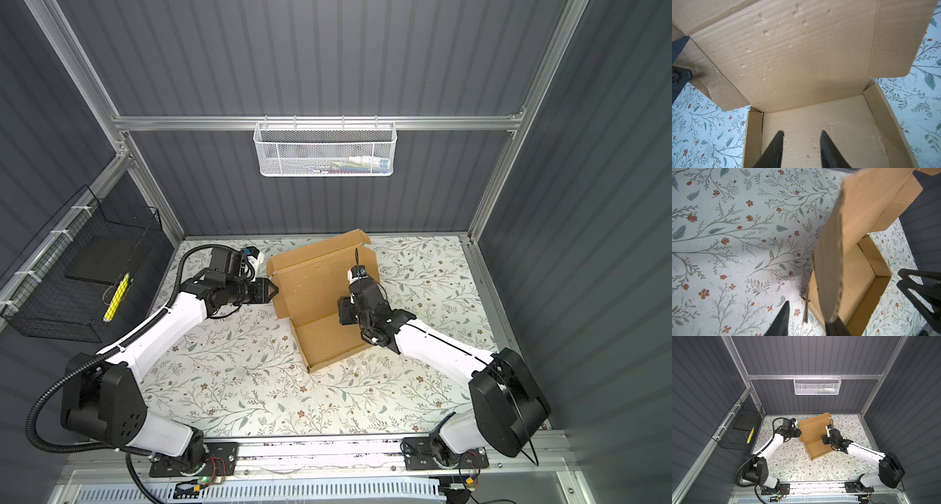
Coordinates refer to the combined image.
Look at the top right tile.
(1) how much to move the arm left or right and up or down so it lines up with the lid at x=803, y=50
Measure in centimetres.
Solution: 0.4 cm to the right, then 6.3 cm up.
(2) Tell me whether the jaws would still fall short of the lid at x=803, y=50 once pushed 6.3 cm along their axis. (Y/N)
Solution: Y.
